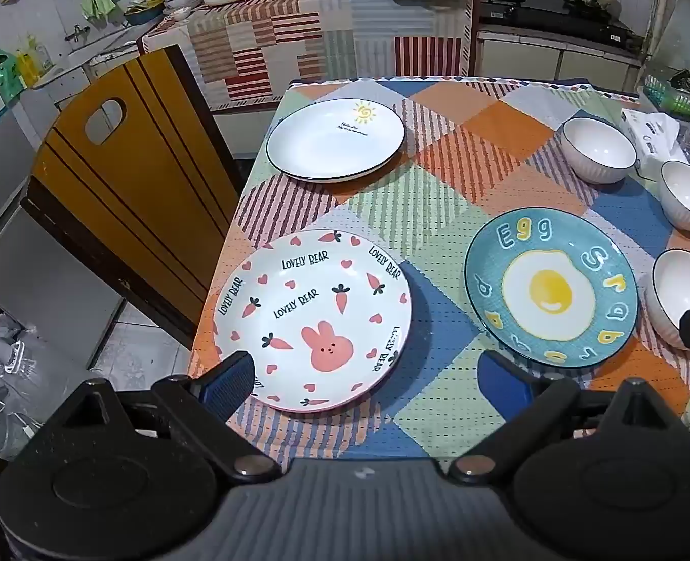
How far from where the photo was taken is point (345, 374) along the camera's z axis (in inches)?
13.78

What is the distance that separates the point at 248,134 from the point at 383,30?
0.788 meters

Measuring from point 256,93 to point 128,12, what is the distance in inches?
34.09

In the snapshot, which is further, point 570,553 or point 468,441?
point 468,441

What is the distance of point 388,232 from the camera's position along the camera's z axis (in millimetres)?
452

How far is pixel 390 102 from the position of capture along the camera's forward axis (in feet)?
2.008

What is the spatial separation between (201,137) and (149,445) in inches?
28.62

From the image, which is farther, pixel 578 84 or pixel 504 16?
pixel 504 16

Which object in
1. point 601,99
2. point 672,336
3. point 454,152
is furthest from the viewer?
point 601,99

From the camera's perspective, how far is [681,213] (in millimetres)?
346

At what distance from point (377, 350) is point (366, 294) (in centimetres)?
6.8

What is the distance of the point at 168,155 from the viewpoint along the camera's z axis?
2.013ft

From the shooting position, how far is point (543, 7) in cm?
105.3

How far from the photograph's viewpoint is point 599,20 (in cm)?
101.5

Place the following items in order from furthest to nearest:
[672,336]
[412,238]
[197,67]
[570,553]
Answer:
[197,67]
[412,238]
[672,336]
[570,553]

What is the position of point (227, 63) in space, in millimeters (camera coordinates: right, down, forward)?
(-496, -886, 1315)

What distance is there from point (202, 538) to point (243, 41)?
1.586 metres

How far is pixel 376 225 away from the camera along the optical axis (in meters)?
0.460

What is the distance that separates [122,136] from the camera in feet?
1.681

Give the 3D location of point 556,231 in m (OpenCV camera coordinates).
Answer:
(0.251, -0.057, 0.398)

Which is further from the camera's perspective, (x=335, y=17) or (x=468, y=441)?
(x=335, y=17)

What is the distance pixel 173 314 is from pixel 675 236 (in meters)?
0.816

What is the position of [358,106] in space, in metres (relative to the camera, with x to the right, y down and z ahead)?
(0.020, -0.284, 0.571)
